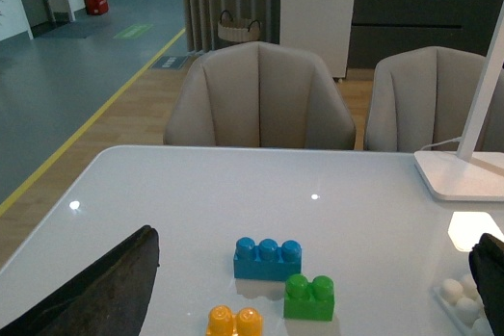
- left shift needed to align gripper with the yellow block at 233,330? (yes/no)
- yes
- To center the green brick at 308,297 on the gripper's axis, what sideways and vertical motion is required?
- right 2.9cm, down 31.1cm
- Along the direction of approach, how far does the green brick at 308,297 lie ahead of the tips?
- approximately 24.8cm
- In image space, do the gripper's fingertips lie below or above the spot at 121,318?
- above
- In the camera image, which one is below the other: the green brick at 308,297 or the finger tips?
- the green brick at 308,297
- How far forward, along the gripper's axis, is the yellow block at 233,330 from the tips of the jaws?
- approximately 19.8cm
